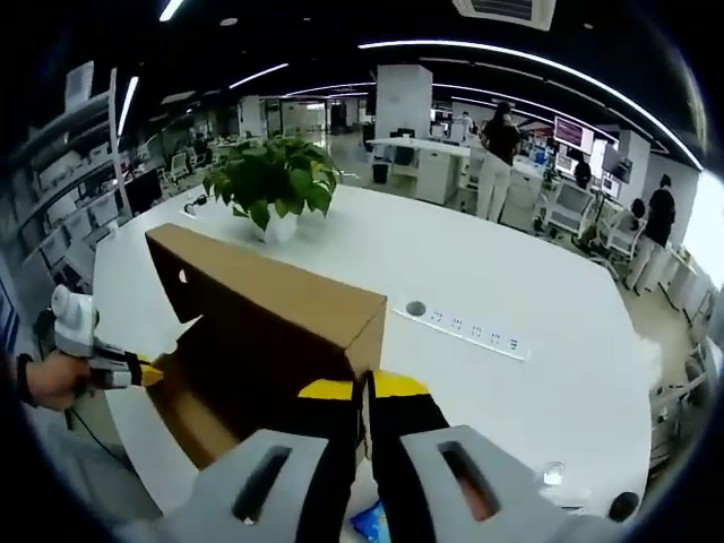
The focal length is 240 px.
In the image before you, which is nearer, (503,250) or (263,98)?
(503,250)

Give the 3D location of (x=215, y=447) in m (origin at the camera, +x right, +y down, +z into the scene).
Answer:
(-0.195, 0.237, 0.200)

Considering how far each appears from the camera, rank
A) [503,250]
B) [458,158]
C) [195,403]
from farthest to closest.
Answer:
[458,158] > [503,250] > [195,403]

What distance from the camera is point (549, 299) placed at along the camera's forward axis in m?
0.468

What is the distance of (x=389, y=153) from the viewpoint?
4.249m

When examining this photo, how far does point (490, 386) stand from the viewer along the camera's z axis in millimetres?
310

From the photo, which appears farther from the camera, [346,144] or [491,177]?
[346,144]

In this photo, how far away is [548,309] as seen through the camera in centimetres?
44.1

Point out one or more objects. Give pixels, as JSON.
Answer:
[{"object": "raised lid", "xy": [272, 321]}]

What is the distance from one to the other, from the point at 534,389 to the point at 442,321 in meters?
0.225

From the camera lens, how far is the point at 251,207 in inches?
19.49

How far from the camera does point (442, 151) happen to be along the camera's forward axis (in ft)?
8.377

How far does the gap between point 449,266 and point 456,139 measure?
4.984m

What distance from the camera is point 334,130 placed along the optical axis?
5533mm

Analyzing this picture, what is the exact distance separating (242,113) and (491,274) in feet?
23.024

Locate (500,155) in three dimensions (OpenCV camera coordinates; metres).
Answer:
(1.410, -1.153, 1.964)

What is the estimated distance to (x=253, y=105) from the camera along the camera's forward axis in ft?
16.205

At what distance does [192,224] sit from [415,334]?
0.936 metres
